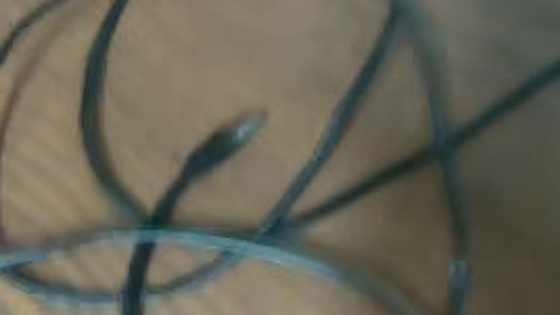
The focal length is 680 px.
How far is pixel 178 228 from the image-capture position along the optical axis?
0.267 meters

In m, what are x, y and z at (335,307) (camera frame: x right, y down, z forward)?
(0.020, 0.056, 0.256)

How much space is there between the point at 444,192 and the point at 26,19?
0.197m

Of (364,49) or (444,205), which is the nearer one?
(444,205)

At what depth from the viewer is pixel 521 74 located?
0.287 meters

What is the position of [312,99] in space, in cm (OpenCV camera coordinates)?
(1.3, -2.4, 28.4)

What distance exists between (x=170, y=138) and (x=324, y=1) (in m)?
0.092

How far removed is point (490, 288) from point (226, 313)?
0.097 m

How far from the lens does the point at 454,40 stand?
11.50 inches

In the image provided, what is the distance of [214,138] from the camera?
0.279 meters

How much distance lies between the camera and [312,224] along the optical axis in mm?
267

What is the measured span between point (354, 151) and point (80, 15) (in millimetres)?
137

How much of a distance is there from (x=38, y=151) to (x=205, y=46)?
84mm

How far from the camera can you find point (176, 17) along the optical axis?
0.979 feet

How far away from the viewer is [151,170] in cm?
27.5

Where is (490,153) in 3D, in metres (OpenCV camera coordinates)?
(0.082, -0.002, 0.276)

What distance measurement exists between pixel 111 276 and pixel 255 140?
7.9 centimetres

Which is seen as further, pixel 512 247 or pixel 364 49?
pixel 364 49

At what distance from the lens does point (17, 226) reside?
26.8cm

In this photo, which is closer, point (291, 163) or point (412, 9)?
point (291, 163)

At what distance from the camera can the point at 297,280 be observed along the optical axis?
260mm
